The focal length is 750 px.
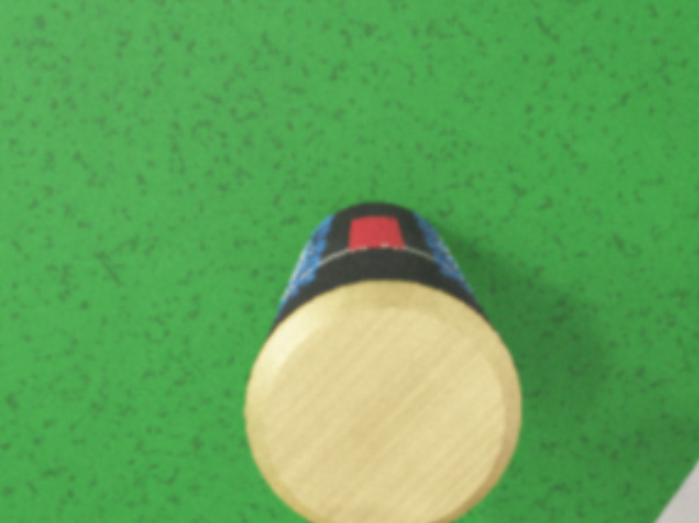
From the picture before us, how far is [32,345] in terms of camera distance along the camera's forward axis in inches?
10.99

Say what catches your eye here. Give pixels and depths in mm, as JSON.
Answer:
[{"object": "can", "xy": [382, 382], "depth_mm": 138}]

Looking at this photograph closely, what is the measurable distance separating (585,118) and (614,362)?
0.301 feet

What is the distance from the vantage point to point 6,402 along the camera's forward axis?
284mm

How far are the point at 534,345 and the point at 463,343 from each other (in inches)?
5.82

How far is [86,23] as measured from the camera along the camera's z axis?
25.7cm

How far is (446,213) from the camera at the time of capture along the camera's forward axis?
0.267 meters

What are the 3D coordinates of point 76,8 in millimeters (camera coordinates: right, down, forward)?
(-88, -82, 256)

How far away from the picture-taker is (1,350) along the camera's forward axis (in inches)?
11.01

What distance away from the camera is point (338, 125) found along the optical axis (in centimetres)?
26.2

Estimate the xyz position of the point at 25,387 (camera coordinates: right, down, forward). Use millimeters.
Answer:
(-116, 46, 282)

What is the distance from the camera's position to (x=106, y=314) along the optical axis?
276mm

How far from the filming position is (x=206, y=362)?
0.279 m
